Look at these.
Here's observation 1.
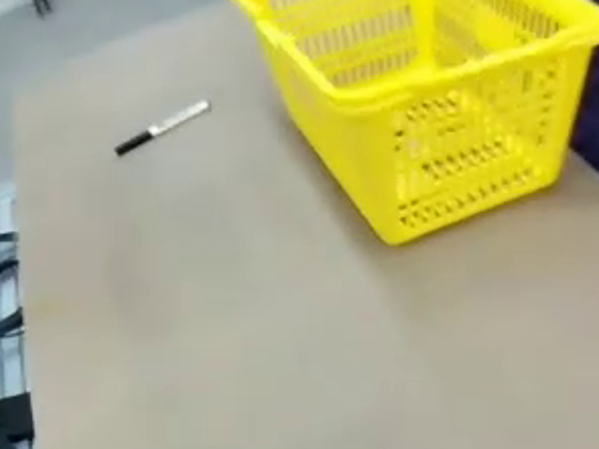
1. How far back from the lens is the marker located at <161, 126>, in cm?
93.9
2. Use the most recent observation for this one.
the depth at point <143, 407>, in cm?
60.4
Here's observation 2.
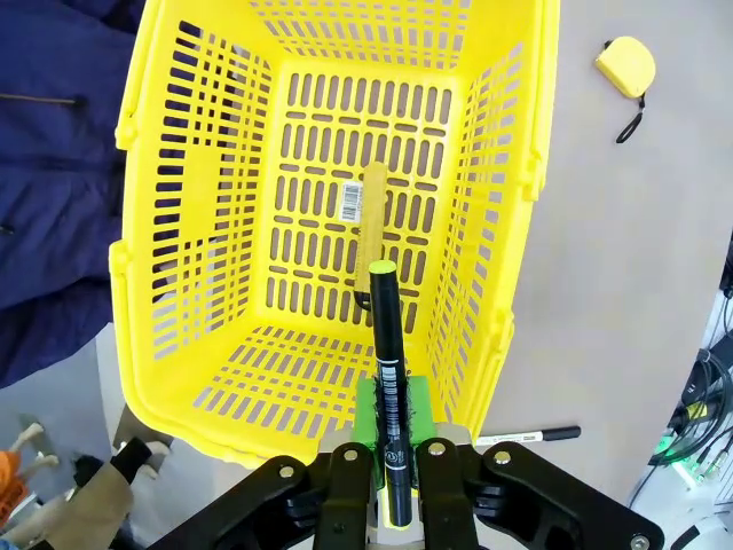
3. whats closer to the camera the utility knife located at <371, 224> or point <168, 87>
point <168, 87>
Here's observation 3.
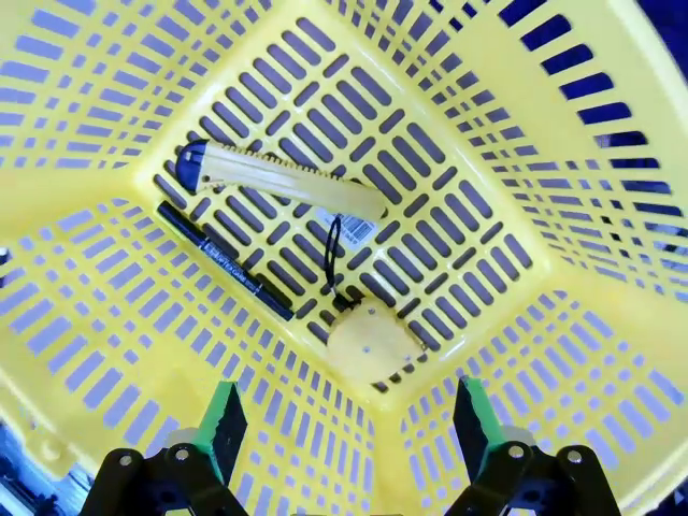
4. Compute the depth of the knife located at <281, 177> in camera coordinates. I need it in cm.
25.0
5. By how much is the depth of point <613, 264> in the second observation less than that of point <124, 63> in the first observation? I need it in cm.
74.5
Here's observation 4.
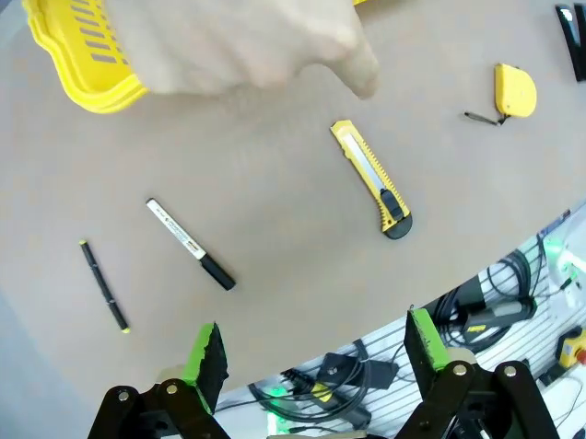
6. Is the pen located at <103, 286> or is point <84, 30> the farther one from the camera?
pen located at <103, 286>
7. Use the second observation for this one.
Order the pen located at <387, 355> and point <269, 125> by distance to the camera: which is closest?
pen located at <387, 355>
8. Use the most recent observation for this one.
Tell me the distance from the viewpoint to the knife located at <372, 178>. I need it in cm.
35.2
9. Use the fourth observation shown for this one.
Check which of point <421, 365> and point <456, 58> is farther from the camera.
point <456, 58>
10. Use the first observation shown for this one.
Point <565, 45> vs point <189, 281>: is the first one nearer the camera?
yes
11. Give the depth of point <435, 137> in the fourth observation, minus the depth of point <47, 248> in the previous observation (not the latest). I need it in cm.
18.1
